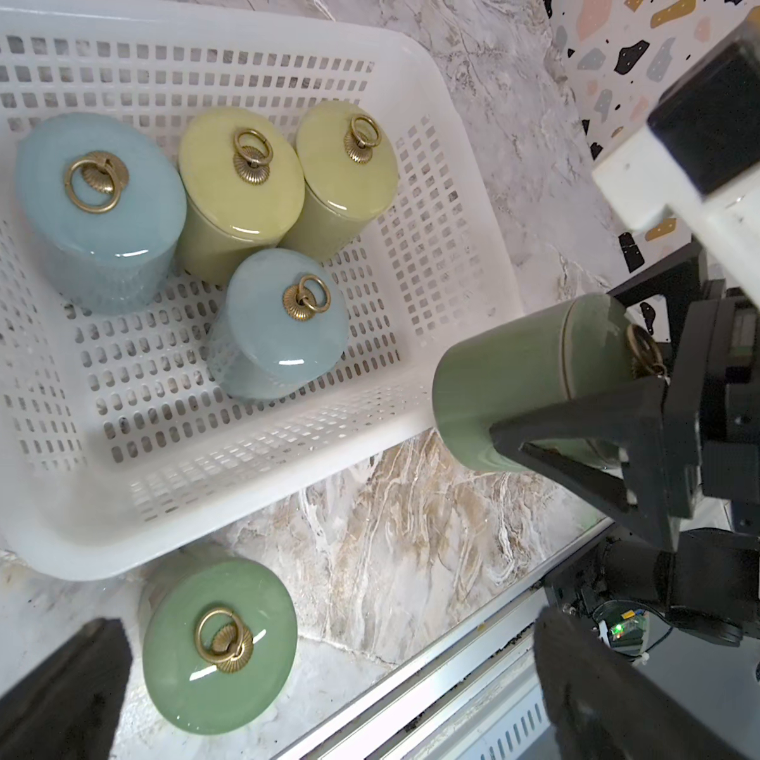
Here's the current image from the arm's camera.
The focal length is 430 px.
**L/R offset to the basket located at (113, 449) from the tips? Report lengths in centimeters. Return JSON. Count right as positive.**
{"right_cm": -14.6}

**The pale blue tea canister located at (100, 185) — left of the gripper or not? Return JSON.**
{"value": true}

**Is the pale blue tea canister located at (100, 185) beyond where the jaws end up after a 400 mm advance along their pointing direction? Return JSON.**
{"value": false}

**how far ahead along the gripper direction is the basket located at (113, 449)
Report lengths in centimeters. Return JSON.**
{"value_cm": 17.4}

